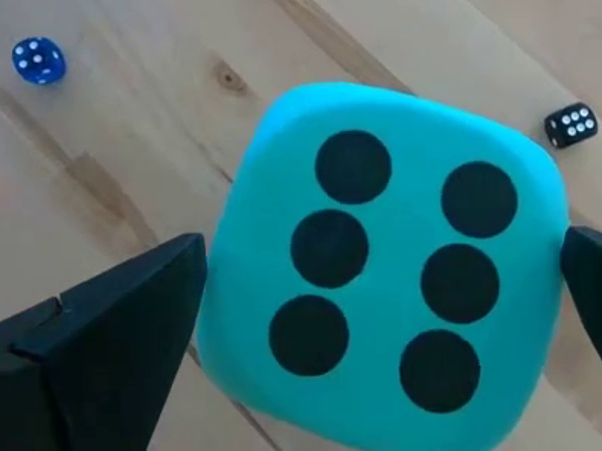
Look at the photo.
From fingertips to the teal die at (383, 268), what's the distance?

0.4 centimeters.

